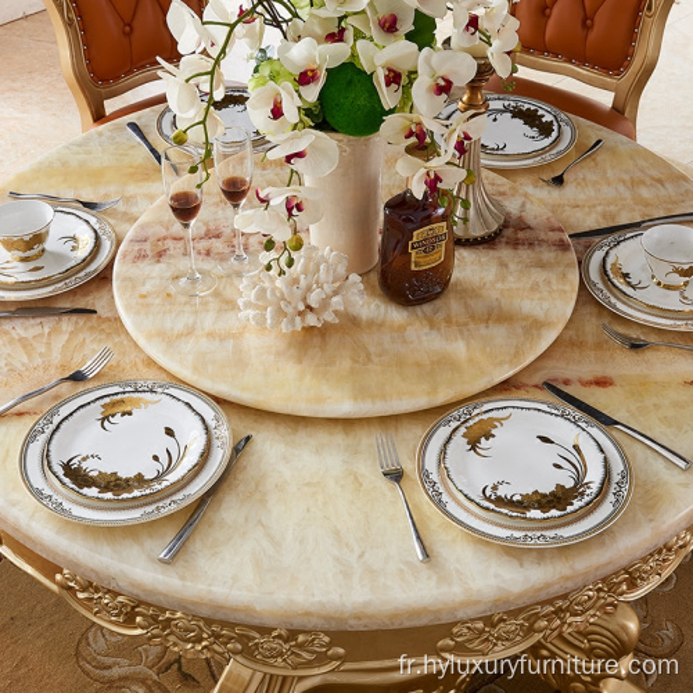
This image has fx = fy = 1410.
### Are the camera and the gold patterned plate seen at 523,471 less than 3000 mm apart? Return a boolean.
True

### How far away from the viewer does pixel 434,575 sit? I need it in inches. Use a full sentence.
In camera coordinates, pixel 434,575 has a depth of 64 in.

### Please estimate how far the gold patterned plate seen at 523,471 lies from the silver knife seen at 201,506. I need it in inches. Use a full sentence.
The direct distance between the gold patterned plate seen at 523,471 and the silver knife seen at 201,506 works out to 15 in.

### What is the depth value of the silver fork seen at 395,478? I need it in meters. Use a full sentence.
Measured from the camera, the silver fork seen at 395,478 is 1.74 m away.

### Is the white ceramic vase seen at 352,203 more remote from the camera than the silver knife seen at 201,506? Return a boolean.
True

